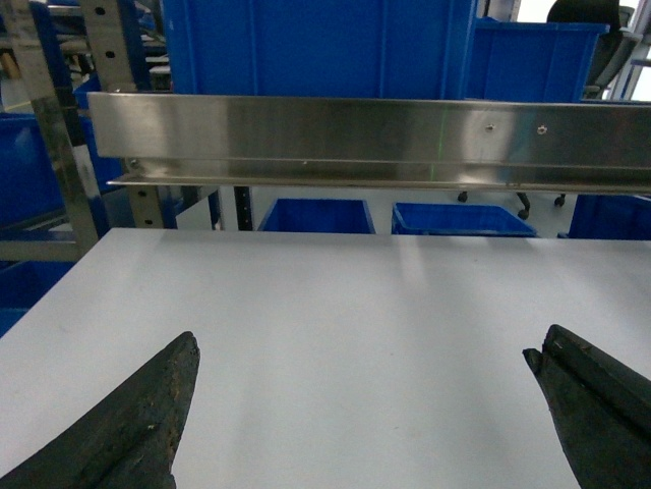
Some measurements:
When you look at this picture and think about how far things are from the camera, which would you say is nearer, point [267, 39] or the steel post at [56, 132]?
point [267, 39]
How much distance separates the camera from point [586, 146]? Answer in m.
about 0.461m
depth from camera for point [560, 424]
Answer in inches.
about 3.5in
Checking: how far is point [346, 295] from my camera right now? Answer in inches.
about 17.3in
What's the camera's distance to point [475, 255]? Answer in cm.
about 51.7cm
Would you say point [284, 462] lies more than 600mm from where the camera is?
no
